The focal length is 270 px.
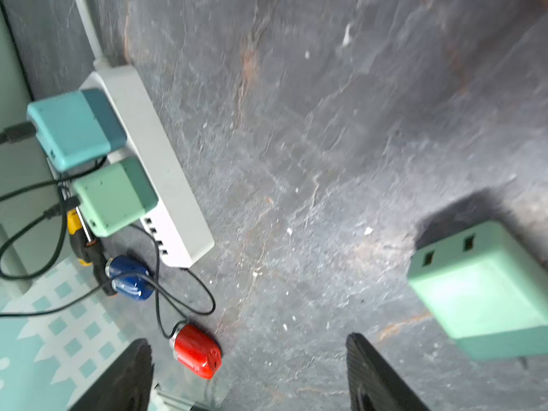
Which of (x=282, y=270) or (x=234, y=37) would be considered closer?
(x=234, y=37)

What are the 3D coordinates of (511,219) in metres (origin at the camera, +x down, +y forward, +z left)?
(0.006, 0.129, -0.102)

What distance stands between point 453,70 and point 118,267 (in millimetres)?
389

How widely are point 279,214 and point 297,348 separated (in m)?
0.13

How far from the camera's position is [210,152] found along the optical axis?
0.659 feet

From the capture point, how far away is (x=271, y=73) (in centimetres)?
15.1

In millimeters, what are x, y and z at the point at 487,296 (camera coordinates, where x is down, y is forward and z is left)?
(35, 122, -88)

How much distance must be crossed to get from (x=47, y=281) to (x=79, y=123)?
2.190 ft

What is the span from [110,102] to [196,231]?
4.47 inches

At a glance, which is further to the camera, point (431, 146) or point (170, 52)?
point (170, 52)

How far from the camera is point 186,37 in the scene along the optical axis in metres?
0.17

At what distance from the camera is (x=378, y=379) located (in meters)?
0.08

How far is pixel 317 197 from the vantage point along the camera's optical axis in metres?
0.17

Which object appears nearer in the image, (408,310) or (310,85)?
(310,85)

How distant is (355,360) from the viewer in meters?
0.10

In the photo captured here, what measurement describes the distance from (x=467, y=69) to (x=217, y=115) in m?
0.13

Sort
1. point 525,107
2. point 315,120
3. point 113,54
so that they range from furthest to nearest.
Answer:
point 113,54
point 315,120
point 525,107

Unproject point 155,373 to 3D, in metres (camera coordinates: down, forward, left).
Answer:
(0.373, 0.617, 0.284)

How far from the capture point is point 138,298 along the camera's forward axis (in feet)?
1.15

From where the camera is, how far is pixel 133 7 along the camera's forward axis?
17.8 centimetres

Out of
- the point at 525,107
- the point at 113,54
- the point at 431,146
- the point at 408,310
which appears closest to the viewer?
the point at 525,107

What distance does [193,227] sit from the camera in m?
0.23

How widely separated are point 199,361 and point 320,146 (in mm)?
296
